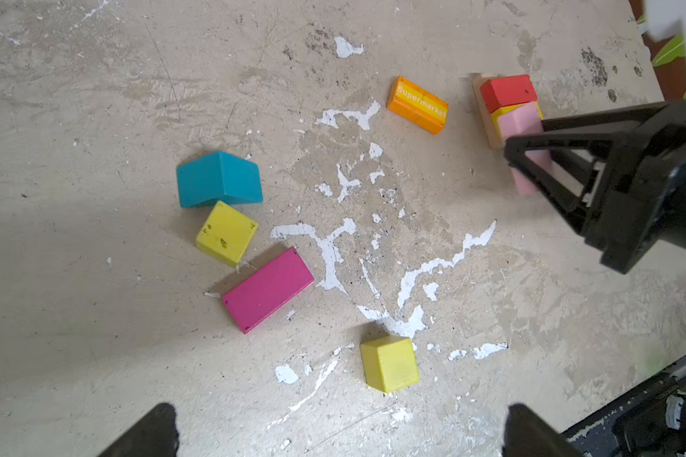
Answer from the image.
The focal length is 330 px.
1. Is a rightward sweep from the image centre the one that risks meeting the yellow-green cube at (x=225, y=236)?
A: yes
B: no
B
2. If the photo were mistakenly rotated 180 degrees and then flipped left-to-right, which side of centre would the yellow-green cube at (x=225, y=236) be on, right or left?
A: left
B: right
A
